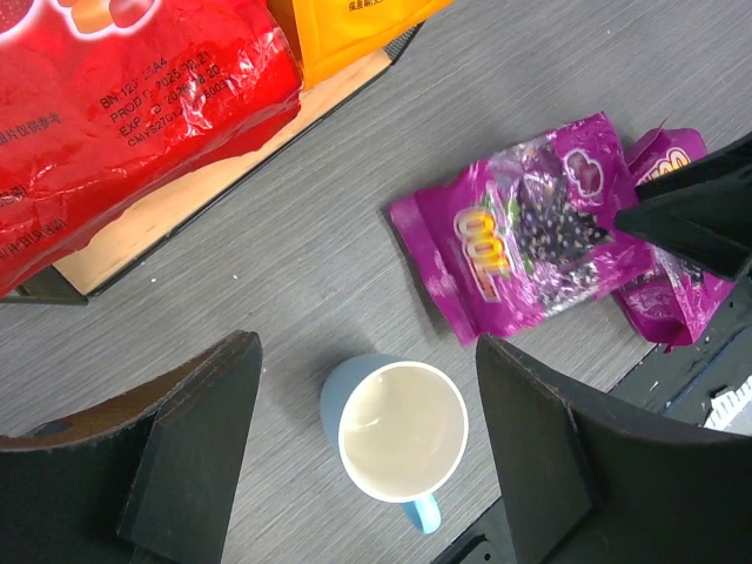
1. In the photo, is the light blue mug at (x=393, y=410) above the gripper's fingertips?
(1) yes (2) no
(2)
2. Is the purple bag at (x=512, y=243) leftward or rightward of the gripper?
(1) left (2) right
(2)
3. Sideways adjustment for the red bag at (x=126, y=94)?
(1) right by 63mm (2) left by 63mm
(2)
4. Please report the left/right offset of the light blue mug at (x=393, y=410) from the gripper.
Right by 17mm.
